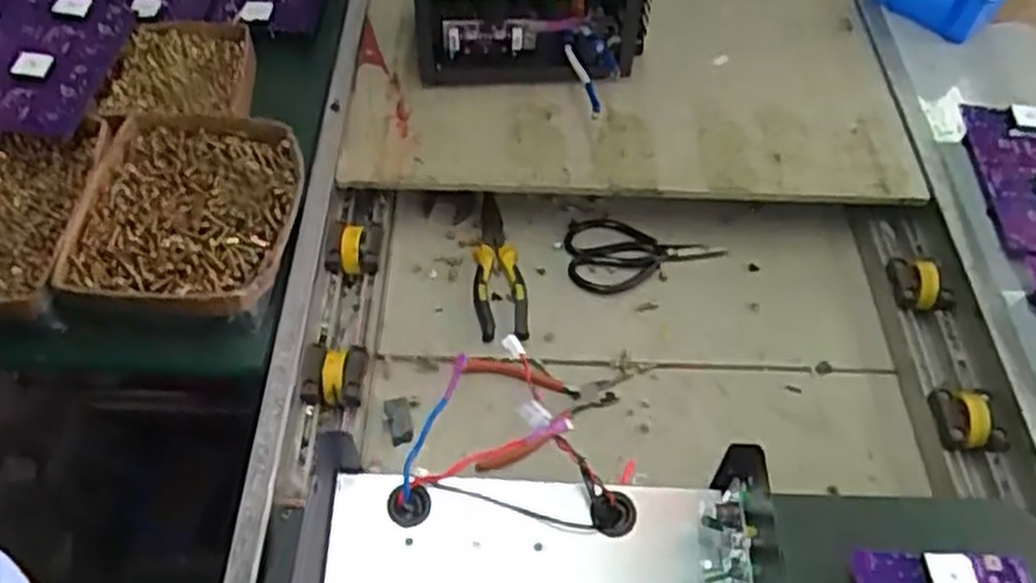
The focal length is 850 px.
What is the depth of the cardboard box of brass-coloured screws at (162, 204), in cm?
74.6
